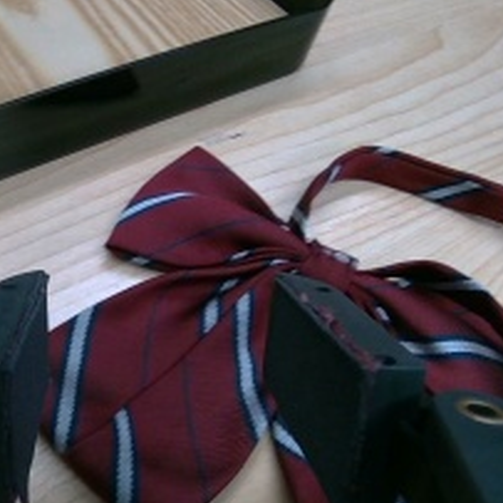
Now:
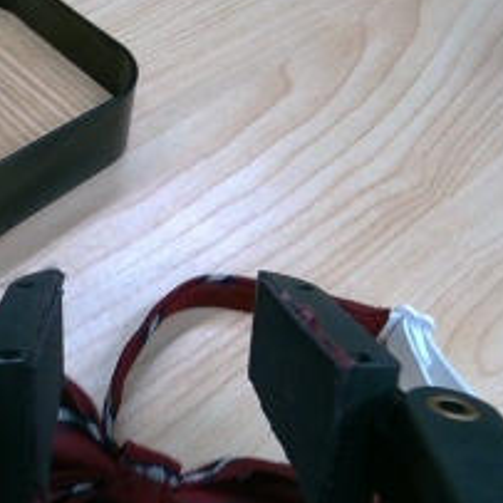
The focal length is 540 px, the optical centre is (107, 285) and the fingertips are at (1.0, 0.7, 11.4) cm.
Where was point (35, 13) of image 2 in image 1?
out of view
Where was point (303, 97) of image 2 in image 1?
[453, 54]
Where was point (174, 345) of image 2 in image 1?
[342, 201]
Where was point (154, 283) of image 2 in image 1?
[324, 158]
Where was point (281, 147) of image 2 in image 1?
[432, 85]
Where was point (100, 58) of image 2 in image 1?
out of view
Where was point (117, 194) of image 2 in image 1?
[295, 95]
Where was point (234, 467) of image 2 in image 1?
[403, 264]
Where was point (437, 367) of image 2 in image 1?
out of view
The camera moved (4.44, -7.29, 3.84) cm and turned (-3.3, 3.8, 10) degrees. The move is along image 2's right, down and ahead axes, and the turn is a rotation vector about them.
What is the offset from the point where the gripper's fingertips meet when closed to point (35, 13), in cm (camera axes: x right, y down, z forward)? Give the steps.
Same point in image 1: out of view, so can't triangulate
Depth by eye ≈ 20.6 cm
Right of the camera = (x − centre x) × depth ÷ focal length = (35 − 107) × 20.6 ÷ 540 = -2.7 cm
Down from the camera = (y − centre y) × depth ÷ focal length = (13 − 285) × 20.6 ÷ 540 = -10.4 cm
From the fingertips = (right, down, depth) − fingertips = (-2.7, -10.4, 20.6) − (1.0, 0.7, 11.4) = (-3.7, -11.1, 9.2) cm
Would closing now pinch that exact spot? no
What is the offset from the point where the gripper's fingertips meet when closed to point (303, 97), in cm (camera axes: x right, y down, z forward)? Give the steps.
Same point in image 1: (453, 54)
Lens distortion: small
With the camera's turn undone = (453, 54) rotated by (3.3, -3.8, -10) degrees = (367, -28)
Shift in y = -28 − 97 = -125 px
Pixels from centre = -28 − 285 = -313 px
Depth = (focal length × move down − pixels from centre × move ahead) ÷ shift = (540 × (-7.29) − (-313) × 3.84) ÷ (-125) = (-3936.6 − (-1201.92)) ÷ (-125) = -2734.68 ÷ (-125) = 21.9 cm
Right of the camera = (x − centre x) × depth ÷ focal length = (303 − 107) × 21.9 ÷ 540 = 7.9 cm
Down from the camera = (y − centre y) × depth ÷ focal length = (97 − 285) × 21.9 ÷ 540 = -7.6 cm
From the fingertips = (right, down, depth) − fingertips = (7.9, -7.6, 21.9) − (1.0, 0.7, 11.4) = (6.9, -8.3, 10.5) cm
Would closing now pinch that exact spot? no
